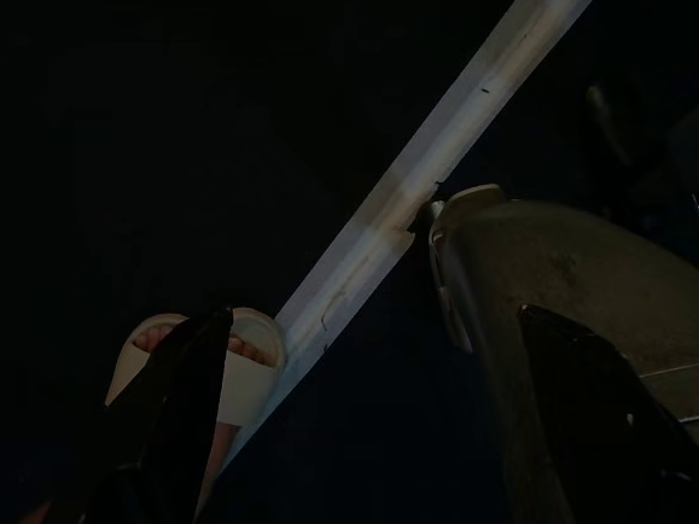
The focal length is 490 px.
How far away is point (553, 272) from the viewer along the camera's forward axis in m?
0.137

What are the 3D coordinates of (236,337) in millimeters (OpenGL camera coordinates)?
(-118, -79, -513)

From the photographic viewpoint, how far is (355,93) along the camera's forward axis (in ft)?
1.729

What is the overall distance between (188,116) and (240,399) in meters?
0.298

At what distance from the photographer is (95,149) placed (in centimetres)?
52.2

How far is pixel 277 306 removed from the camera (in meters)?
0.544

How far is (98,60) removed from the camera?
514 mm

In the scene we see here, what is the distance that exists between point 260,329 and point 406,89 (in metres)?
0.298

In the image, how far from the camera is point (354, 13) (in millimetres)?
519

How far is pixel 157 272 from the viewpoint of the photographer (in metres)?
0.535

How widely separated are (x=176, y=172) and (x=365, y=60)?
0.231 m

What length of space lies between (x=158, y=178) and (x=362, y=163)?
0.715 ft

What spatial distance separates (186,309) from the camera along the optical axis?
1.771ft

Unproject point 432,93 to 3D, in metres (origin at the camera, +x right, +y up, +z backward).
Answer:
(0.089, 0.180, -0.531)

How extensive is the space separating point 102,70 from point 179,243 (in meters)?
0.195

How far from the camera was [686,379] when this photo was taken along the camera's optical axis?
102mm

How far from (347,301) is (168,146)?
0.828 feet

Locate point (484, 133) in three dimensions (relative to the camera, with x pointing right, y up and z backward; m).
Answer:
(0.147, 0.139, -0.538)
